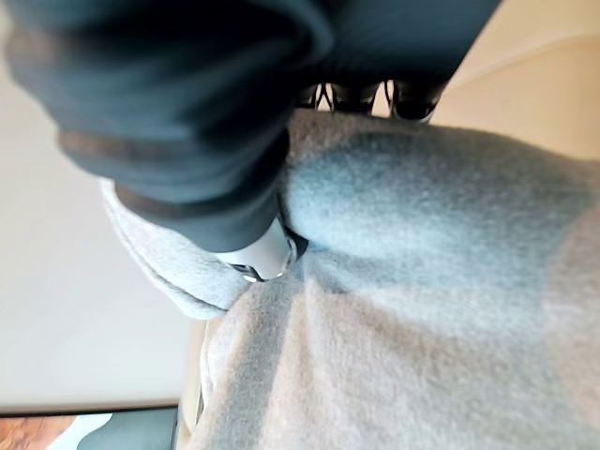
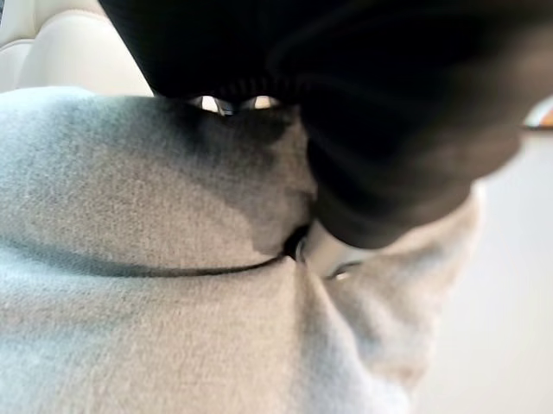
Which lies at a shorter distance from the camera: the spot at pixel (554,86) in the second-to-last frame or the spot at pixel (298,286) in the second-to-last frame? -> the spot at pixel (298,286) in the second-to-last frame
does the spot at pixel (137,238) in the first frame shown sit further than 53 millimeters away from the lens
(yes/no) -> yes
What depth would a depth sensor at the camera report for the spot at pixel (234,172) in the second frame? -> approximately 79 millimeters
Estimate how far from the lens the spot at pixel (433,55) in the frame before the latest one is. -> approximately 64 millimeters
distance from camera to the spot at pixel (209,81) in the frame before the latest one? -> approximately 48 millimeters
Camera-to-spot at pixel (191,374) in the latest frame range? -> approximately 75 millimeters
